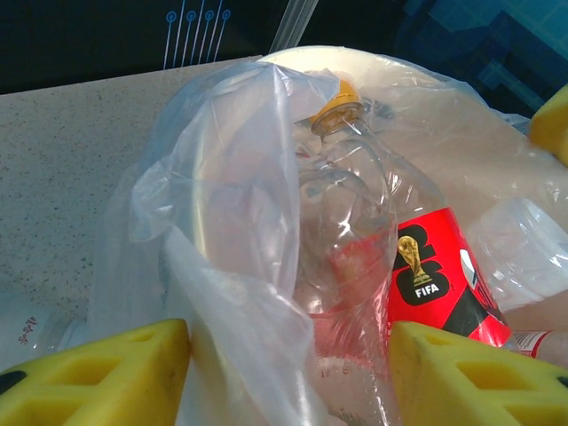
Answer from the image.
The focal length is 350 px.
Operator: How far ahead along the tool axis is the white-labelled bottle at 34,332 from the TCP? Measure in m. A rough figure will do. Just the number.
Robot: 0.12
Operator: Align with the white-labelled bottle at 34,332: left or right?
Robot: left
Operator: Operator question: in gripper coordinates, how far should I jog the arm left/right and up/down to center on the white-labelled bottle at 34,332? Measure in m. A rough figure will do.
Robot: 0.19 left and 0.13 down
